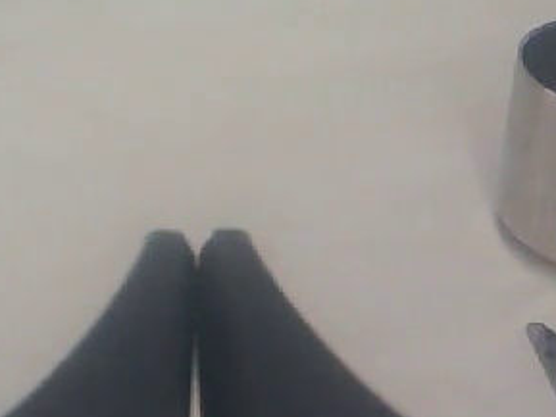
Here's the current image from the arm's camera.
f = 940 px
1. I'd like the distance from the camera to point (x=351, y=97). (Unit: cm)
49.1 cm
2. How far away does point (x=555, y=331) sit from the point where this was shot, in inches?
14.6 in
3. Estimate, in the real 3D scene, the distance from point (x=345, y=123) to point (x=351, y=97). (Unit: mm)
25 mm
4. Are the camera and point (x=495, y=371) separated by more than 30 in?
no
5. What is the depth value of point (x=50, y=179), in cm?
44.4 cm
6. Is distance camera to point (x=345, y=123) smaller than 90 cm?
yes
